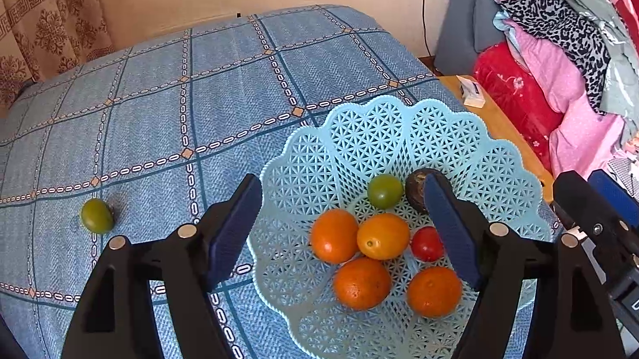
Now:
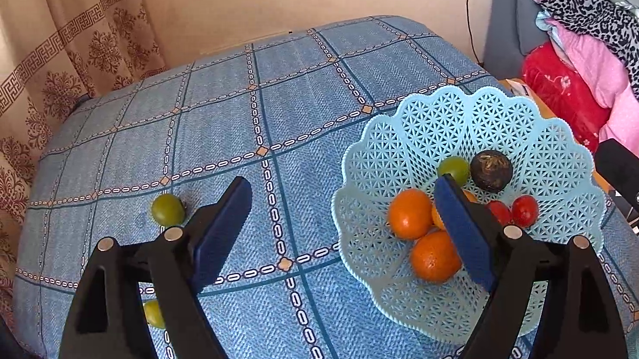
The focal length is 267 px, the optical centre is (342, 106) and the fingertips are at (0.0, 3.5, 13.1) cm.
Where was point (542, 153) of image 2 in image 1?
[486, 175]
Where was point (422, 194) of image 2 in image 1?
[348, 214]
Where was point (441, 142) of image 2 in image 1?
[375, 155]
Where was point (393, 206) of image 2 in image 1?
[317, 226]
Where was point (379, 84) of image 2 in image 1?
[314, 84]
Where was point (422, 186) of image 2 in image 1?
[351, 203]
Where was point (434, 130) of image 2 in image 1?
[367, 142]
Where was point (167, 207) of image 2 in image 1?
[96, 212]
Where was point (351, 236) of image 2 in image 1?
[268, 261]
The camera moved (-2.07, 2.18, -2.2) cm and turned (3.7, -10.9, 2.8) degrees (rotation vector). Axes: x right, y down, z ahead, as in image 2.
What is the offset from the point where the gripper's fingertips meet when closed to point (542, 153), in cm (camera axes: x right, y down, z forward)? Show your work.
Same point in image 1: (486, 175)
Lens distortion: large, but it has little effect on this depth
With the camera's turn undone = (486, 175) rotated by (-3.7, 10.9, -2.8) degrees = (568, 195)
Shift in y = 195 - 153 = 42 px
Pixels from centre = 195 - 106 = 89 px
Depth = (focal length × move down - pixels from centre × move ahead) / shift = (267 × 2.18 - 89 × (-2.2)) / 42 = (582.06 - (-195.8)) / 42 = 777.86 / 42 = 18.5 cm
Right of the camera ≈ 17.7 cm
Down from the camera ≈ 4.2 cm
From the fingertips = (right, down, depth) - fingertips = (17.7, 4.2, 18.5) - (0.0, 3.5, 13.1) = (17.7, 0.7, 5.4) cm
Is that point where the fingertips would close? no
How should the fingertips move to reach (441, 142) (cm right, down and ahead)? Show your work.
Same point in image 1: (375, 155)
Lens distortion: small
With the camera's turn undone = (375, 155) rotated by (-3.7, 10.9, -2.8) degrees = (432, 173)
Shift in y = 173 - 142 = 31 px
Pixels from centre = 173 - 106 = 67 px
Depth = (focal length × move down - pixels from centre × move ahead) / shift = (267 × 2.18 - 67 × (-2.2)) / 31 = (582.06 - (-147.4)) / 31 = 729.46 / 31 = 23.5 cm
Right of the camera ≈ 9.2 cm
Down from the camera ≈ 3.4 cm
From the fingertips = (right, down, depth) - fingertips = (9.2, 3.4, 23.5) - (0.0, 3.5, 13.1) = (9.2, -0.1, 10.4) cm
Is that point where the fingertips would close? no
